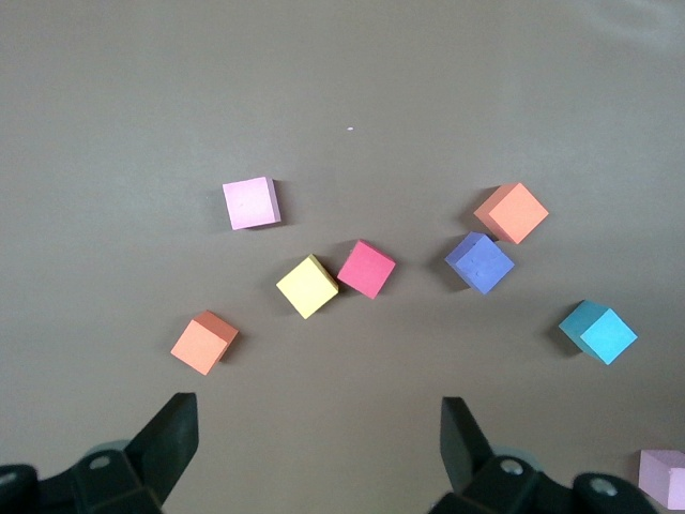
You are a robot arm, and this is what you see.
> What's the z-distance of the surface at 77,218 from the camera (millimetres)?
619 millimetres
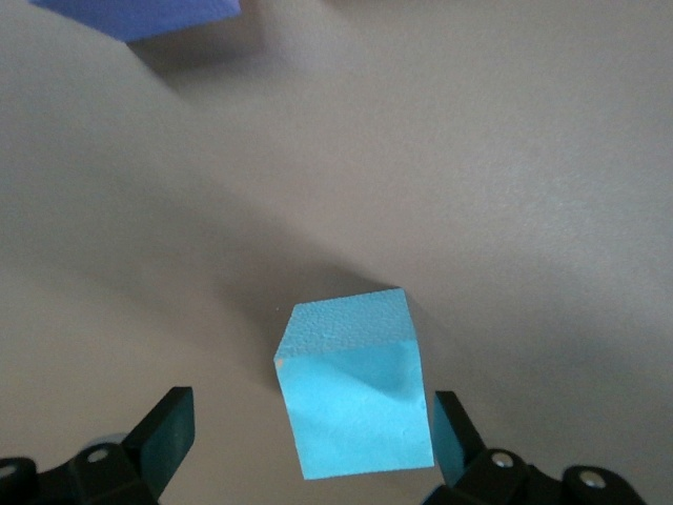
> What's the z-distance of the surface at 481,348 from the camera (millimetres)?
220 millimetres
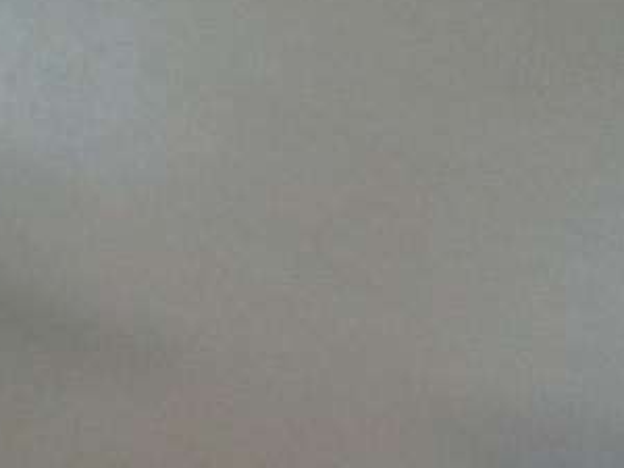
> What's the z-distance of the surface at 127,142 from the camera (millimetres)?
422 millimetres
